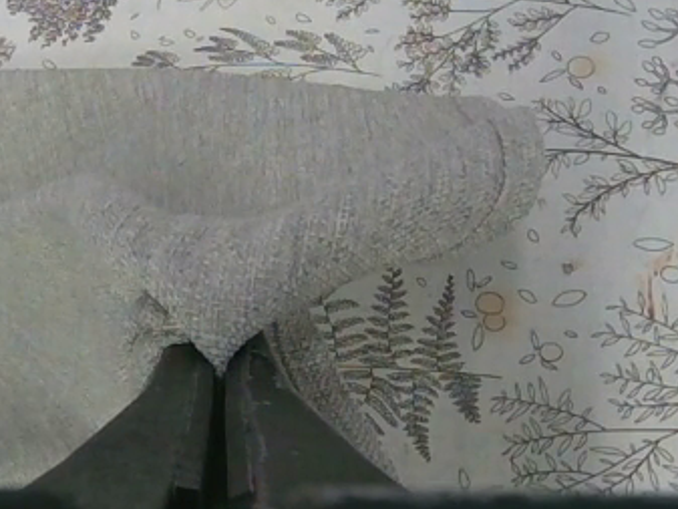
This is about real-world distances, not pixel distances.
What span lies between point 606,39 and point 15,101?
20.9 cm

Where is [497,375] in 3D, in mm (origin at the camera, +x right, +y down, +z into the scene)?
(49, 38, 286)

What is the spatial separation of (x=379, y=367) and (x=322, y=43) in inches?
5.15

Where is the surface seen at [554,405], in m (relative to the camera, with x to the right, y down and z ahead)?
(0.065, 0.046, 0.280)

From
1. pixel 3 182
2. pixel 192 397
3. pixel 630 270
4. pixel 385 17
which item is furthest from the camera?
pixel 385 17

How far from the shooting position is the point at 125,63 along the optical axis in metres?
0.354

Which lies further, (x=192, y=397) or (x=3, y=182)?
(x=3, y=182)

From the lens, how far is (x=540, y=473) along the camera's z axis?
0.898 feet

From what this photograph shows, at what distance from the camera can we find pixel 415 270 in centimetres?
30.1

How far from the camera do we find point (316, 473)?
8.3cm

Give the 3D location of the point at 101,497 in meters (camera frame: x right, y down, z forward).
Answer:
(-0.021, 0.021, 0.073)

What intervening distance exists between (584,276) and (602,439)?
5.2 cm

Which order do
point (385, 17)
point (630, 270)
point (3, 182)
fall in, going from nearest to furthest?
point (3, 182), point (630, 270), point (385, 17)

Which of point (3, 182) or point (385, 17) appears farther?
point (385, 17)

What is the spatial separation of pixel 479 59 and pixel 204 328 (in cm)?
22.5

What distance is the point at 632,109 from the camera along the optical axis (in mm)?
311

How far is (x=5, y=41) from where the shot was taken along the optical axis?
1.212 ft

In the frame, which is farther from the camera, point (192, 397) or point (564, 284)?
point (564, 284)

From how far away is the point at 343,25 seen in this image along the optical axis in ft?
1.125

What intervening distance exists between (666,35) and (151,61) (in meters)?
0.194

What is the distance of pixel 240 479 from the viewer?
0.265 ft

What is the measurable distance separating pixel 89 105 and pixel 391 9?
0.130m

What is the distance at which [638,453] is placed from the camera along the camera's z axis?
0.891 ft
